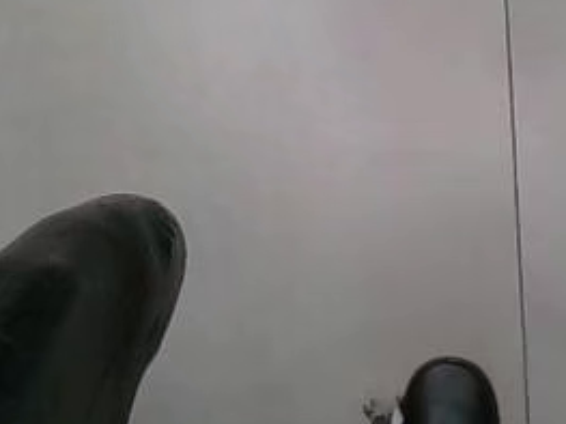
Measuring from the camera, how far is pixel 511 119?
623 mm

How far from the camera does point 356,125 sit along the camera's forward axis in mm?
650

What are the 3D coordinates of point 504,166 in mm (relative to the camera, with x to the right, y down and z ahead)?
(164, -34, 626)

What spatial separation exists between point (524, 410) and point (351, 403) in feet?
0.416

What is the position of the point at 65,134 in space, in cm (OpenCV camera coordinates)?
(-17.1, -6.3, 70.5)

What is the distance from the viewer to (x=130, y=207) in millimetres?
116

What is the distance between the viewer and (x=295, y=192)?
26.05 inches

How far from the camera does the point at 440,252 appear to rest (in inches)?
25.16

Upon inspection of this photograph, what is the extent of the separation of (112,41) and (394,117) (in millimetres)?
233

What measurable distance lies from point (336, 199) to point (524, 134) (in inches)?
5.83

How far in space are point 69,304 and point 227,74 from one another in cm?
60.7

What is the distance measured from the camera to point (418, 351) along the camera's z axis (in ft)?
2.114

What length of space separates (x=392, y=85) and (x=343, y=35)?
54mm

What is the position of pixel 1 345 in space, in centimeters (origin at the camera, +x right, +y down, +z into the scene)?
(-2.2, 1.0, 7.1)

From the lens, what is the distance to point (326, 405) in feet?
2.161

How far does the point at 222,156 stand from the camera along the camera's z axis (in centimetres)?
67.4

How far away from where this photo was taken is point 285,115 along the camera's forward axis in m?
0.663

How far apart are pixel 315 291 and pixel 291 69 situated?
170 mm
